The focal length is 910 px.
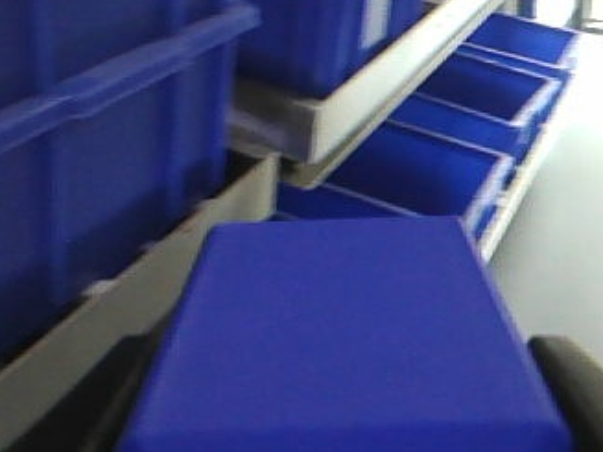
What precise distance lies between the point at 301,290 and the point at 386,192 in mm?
1837

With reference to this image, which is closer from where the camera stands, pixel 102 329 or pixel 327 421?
pixel 327 421

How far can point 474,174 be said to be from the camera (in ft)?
6.075

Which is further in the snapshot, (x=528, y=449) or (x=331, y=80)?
(x=331, y=80)

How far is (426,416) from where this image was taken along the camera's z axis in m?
0.091

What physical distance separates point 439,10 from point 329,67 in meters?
0.418

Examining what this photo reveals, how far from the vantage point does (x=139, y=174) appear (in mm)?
698

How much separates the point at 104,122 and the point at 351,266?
53.2cm

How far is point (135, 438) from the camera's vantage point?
92mm

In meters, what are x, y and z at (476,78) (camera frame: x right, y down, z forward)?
(0.452, -0.381, 2.315)

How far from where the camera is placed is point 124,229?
70.1 cm

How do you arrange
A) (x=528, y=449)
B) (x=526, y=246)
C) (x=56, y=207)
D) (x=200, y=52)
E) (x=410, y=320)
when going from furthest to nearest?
(x=526, y=246)
(x=200, y=52)
(x=56, y=207)
(x=410, y=320)
(x=528, y=449)

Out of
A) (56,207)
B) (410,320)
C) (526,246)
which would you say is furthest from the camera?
(526,246)

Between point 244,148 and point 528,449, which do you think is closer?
point 528,449

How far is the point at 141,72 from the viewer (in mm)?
629

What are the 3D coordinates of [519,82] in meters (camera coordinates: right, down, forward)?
(0.552, -0.365, 2.271)

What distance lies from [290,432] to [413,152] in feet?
6.004

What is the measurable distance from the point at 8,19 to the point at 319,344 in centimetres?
46.7

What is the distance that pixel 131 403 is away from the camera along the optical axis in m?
0.100

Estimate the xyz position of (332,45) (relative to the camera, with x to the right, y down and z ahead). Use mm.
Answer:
(33, -192, 957)

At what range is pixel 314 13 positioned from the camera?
92.3 centimetres

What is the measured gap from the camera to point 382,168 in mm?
1935

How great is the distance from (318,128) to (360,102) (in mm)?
136
